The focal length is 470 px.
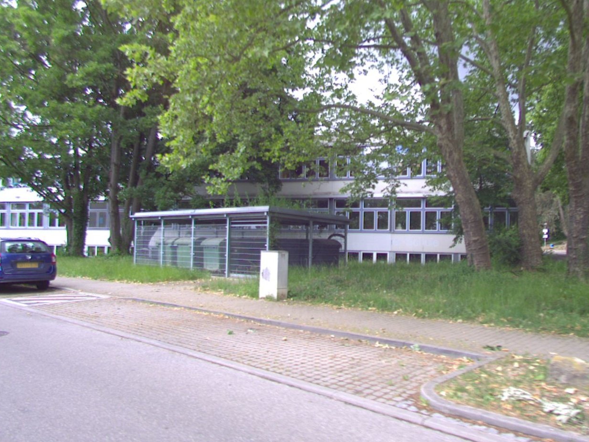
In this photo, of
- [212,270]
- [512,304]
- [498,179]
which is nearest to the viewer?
[512,304]

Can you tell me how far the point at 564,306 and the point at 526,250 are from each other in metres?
7.95

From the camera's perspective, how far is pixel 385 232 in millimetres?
41712

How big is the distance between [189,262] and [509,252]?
12235mm

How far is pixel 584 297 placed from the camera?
8.49 m

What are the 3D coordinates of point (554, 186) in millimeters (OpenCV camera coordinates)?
(12831, -1685, 22150)

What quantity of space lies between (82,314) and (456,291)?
7.85 metres

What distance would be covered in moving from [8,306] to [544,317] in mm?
11533

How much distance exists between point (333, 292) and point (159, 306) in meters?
3.80

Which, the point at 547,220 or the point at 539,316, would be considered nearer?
the point at 539,316

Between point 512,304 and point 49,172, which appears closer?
point 512,304

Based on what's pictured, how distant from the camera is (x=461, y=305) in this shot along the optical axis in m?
9.09

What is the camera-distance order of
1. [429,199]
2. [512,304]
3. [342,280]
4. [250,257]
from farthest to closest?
[429,199], [250,257], [342,280], [512,304]

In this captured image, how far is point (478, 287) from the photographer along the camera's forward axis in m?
10.5

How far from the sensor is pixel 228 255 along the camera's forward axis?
17.5m

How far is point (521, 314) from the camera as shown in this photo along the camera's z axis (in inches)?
291

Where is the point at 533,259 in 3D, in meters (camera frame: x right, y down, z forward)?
(8.32, 1.28, 15.64)

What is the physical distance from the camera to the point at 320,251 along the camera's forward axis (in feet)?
58.6

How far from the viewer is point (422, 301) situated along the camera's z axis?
10148 millimetres

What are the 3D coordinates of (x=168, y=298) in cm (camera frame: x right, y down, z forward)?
(-310, 190, 1236)

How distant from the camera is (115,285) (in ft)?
53.3

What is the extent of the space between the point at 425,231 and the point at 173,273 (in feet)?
69.5

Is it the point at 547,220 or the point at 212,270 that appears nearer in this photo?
the point at 212,270
